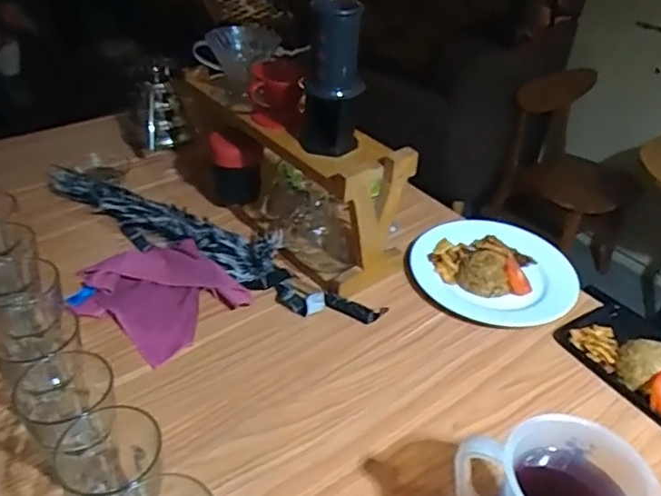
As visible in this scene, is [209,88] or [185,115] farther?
[185,115]

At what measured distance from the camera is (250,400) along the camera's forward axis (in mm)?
706

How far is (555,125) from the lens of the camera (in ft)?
8.384

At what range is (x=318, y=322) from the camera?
81.3 cm

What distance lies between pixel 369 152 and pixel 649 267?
2.281 metres

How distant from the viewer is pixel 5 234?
0.781 metres

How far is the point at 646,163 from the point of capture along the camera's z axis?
1999 millimetres

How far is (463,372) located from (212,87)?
58.8 centimetres

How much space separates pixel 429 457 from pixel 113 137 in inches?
35.20

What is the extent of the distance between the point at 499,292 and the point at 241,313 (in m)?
0.387

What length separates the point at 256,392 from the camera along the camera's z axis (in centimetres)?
71.6

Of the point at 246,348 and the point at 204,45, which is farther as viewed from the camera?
the point at 204,45

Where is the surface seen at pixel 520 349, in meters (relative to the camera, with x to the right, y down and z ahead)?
(0.266, 0.141, 0.800)

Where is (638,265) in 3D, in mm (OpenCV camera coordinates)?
(1413, 81, 2621)

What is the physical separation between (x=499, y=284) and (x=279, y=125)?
40.9cm

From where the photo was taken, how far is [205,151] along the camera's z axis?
1141 millimetres

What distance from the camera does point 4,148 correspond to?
111.8cm

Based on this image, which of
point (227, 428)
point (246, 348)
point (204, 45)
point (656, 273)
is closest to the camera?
point (227, 428)

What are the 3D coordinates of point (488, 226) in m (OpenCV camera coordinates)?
(0.272, -0.037, 0.988)

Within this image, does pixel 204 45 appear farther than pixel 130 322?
Yes

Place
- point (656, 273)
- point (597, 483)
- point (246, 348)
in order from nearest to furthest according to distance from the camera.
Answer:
1. point (597, 483)
2. point (246, 348)
3. point (656, 273)

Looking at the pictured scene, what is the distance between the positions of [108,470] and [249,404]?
0.180 metres

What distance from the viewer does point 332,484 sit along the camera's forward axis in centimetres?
62.1
